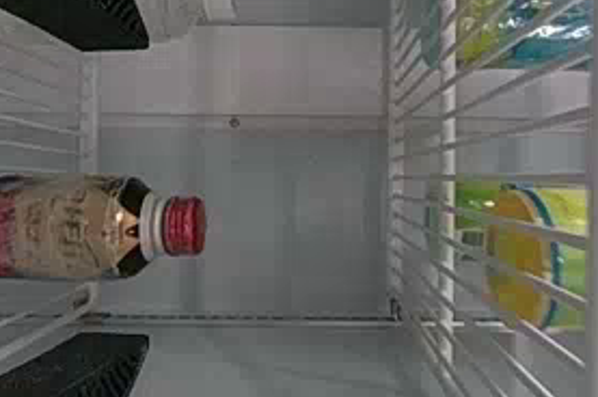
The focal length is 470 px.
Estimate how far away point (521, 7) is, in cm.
26.2
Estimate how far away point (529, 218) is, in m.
0.167
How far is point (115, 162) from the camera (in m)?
0.449
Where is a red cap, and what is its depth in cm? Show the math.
Pixel: (184, 208)
Edges: (184, 199), (184, 253)
Size in the image = 253 - 199 = 54 px
True size ≈ 3.3 cm
Distance from the camera = focal length · true size / size in the image = 470 · 3.3 / 54 = 28.7 cm
